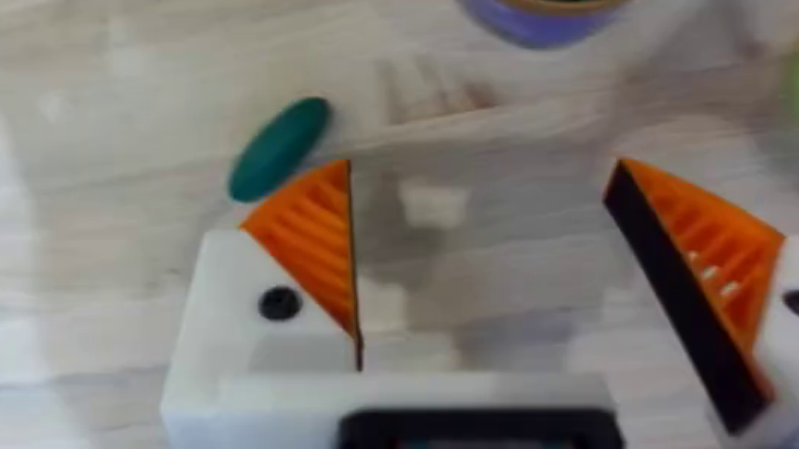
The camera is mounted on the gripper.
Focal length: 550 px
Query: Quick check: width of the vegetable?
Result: 3.6 cm
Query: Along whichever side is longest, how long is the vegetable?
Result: 9.0 cm
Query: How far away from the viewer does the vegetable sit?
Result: 36.3 cm
